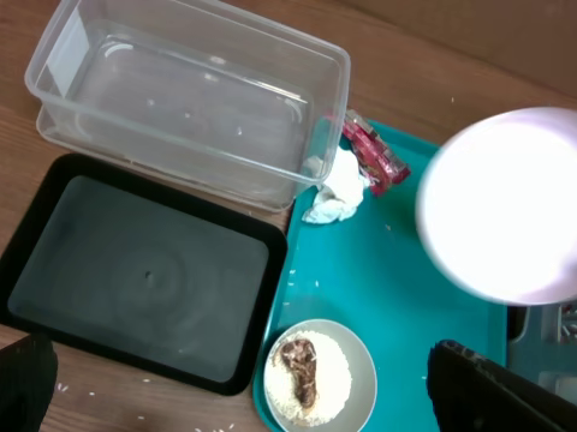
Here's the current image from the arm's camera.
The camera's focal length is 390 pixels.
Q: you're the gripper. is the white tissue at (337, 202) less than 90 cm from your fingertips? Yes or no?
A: yes
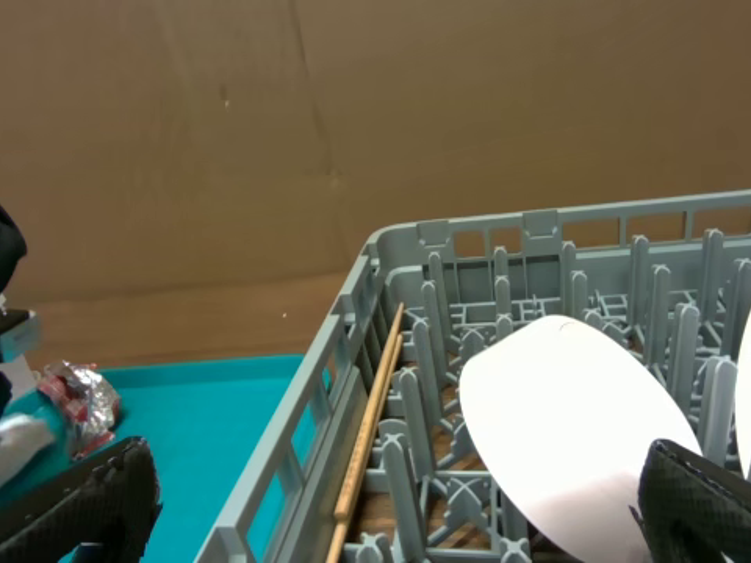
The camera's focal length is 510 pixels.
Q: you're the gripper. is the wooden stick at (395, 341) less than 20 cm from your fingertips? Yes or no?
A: no
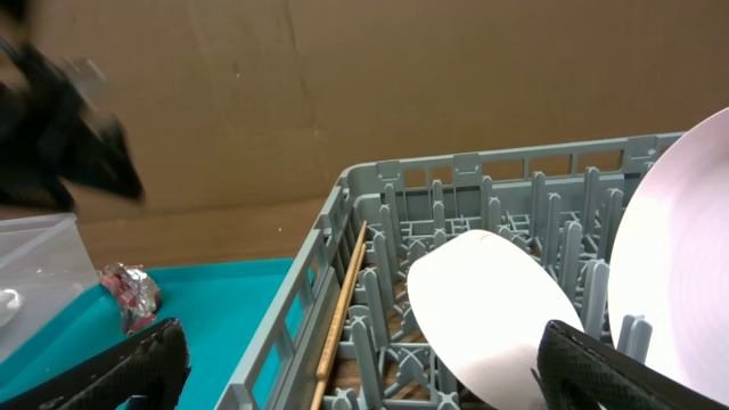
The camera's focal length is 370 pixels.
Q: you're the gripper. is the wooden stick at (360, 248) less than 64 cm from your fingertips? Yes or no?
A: yes
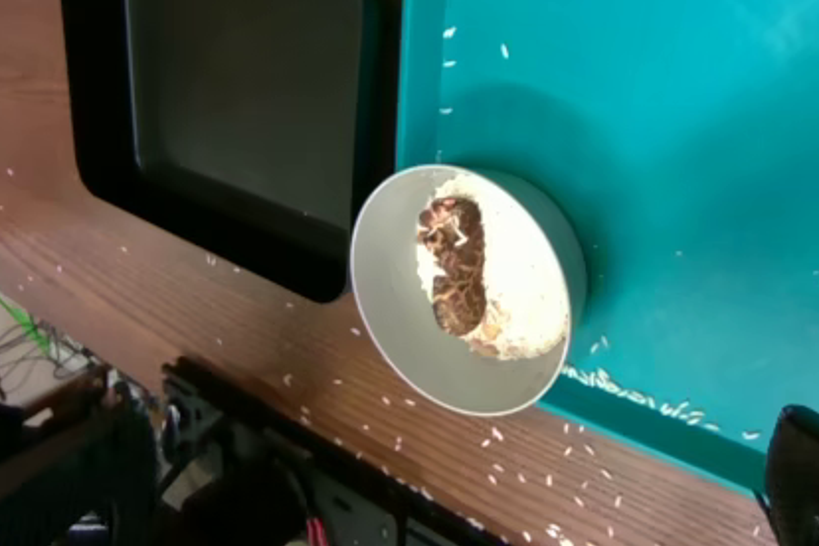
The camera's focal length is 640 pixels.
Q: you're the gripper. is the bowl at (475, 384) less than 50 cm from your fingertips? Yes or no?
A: yes
